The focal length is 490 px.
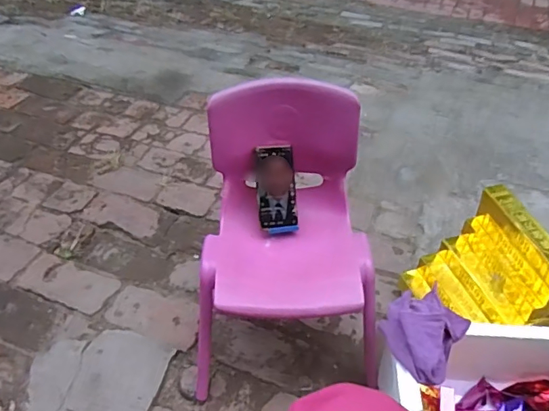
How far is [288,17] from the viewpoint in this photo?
2526 mm

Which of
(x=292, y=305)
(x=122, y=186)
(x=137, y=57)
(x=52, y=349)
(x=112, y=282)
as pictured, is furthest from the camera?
(x=137, y=57)

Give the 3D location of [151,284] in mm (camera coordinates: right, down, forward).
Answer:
(-281, 180, 1122)

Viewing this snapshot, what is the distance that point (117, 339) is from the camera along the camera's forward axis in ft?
3.32

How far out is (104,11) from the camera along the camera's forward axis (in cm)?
233.3

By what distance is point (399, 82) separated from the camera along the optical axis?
1826 millimetres

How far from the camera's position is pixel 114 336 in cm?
101.7

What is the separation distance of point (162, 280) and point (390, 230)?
1.838 ft

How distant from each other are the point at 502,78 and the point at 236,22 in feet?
4.07

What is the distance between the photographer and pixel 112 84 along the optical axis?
166.5cm

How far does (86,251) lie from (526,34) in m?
2.35

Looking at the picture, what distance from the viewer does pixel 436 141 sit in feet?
4.73

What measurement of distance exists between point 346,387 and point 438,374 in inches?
12.17

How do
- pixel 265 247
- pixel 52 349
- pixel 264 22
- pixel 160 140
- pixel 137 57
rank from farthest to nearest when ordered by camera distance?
pixel 264 22, pixel 137 57, pixel 160 140, pixel 52 349, pixel 265 247

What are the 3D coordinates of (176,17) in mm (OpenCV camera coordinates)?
(-482, -921, 2350)

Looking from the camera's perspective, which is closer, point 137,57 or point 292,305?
point 292,305

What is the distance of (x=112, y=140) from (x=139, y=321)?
63.8cm

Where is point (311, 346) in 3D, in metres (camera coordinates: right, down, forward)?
(0.074, 0.285, 0.997)

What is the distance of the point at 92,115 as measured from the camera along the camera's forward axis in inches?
61.36

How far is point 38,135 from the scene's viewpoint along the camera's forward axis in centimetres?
146.8

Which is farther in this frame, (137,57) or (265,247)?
(137,57)

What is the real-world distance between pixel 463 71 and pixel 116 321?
1.66 meters
